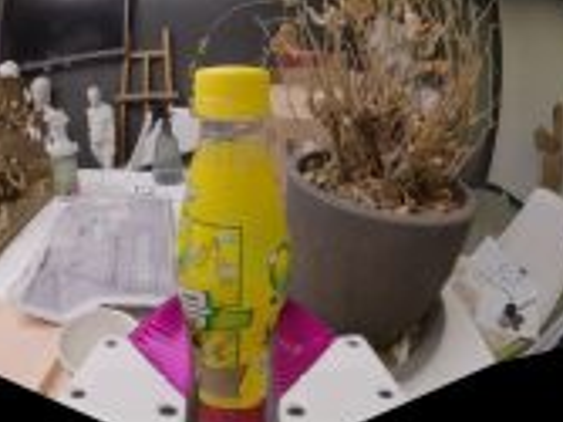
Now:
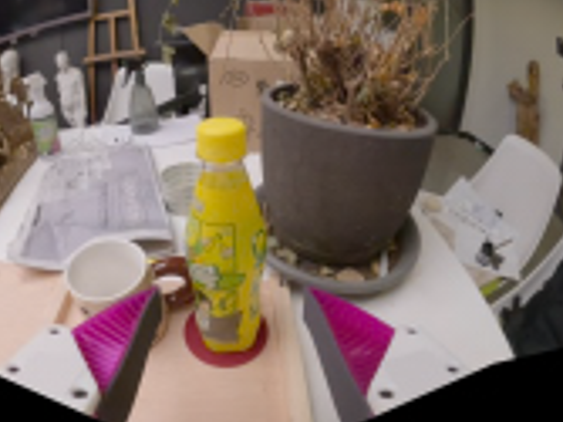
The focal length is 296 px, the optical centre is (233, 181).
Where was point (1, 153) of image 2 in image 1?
[17, 187]
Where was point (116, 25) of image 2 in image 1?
[150, 65]
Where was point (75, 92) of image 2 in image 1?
[105, 129]
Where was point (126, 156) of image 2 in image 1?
[144, 209]
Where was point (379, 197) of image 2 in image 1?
[408, 288]
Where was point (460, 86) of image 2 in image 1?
[488, 138]
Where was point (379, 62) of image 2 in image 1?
[420, 134]
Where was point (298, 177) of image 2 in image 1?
[321, 263]
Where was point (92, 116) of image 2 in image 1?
[121, 155]
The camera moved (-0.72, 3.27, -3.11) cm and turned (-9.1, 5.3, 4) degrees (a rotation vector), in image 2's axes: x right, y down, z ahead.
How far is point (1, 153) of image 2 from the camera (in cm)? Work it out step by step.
Same point in image 1: (17, 187)
Lens distortion: too large to triangulate
Estimated depth ≈ 53.8 cm
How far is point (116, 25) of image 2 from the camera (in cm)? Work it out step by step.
Same point in image 1: (150, 65)
Lens distortion: too large to triangulate
Estimated depth ≈ 197.6 cm
